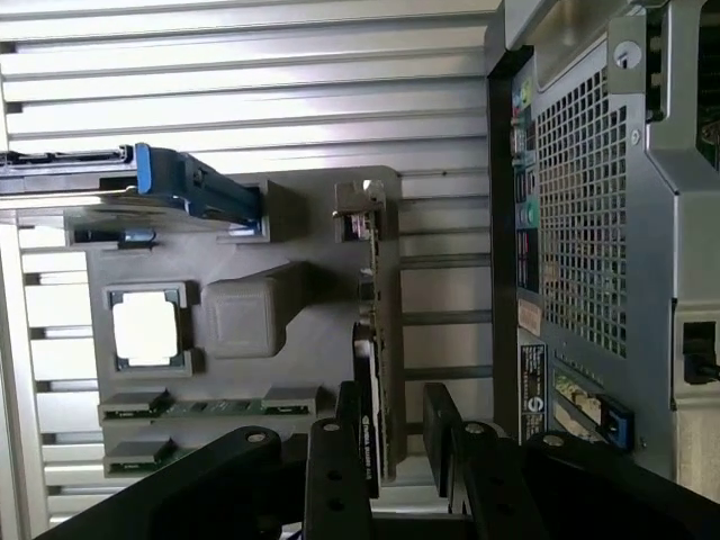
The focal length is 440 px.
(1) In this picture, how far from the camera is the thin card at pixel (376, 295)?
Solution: I'd estimate 22.5 centimetres.
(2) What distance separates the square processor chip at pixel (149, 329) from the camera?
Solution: It's roughly 29.4 centimetres from the lens.
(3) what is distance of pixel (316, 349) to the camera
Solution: Somewhere near 30.6 centimetres.
